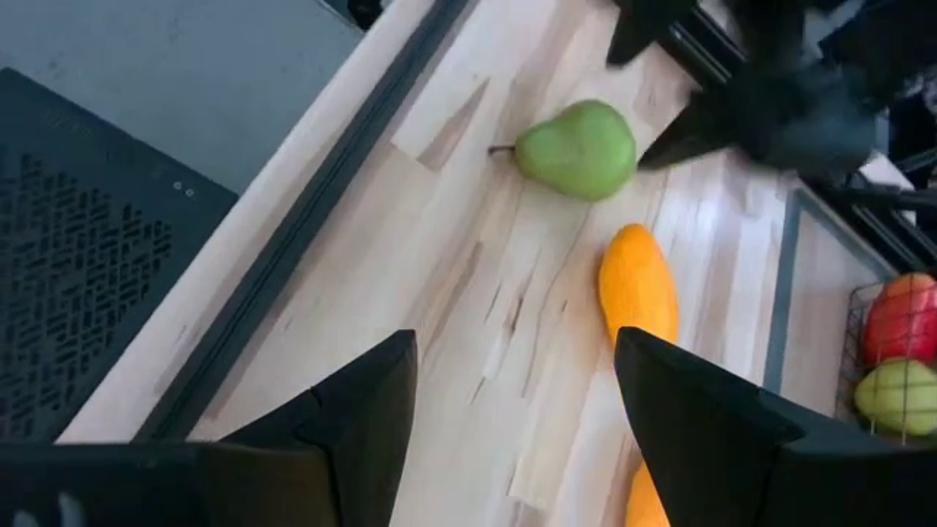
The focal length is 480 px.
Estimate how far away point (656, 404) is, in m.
0.087
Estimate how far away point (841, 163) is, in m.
0.183
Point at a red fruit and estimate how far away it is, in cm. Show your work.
Pixel: (899, 337)
Edges: (900, 277), (900, 356)
Span in the image = 356 − 277 = 79 px
Physical span ≈ 9.0 cm
Distance from the camera = focal length × physical span ÷ span in the image = 480 × 9.0 ÷ 79 = 54.7 cm
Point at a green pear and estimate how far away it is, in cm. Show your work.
Pixel: (896, 393)
Edges: (896, 359), (896, 431)
Span in the image = 431 − 359 = 72 px
Physical span ≈ 7.2 cm
Distance from the camera = focal length × physical span ÷ span in the image = 480 × 7.2 ÷ 72 = 48.0 cm
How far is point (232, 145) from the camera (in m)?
1.061
